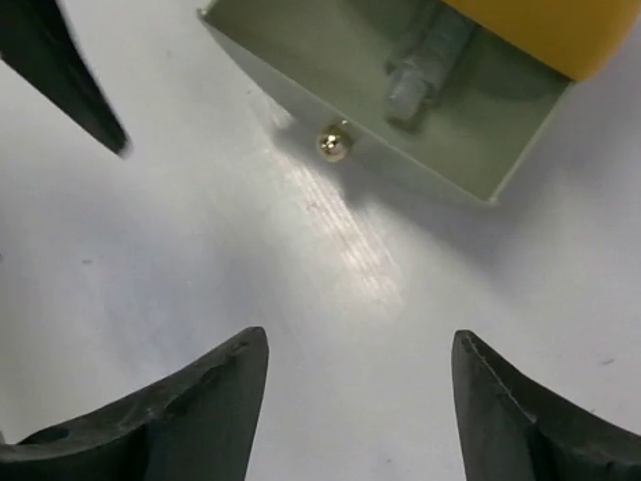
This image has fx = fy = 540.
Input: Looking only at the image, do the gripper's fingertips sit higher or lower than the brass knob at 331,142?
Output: In the image, the gripper's fingertips appear lower than the brass knob at 331,142.
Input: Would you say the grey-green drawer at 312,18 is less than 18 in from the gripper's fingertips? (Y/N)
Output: Y
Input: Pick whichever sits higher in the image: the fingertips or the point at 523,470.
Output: The fingertips are higher in the image.
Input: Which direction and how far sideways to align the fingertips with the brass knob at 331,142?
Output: 2.5 cm left.
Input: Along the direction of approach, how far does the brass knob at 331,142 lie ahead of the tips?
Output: Around 20.1 cm forward.
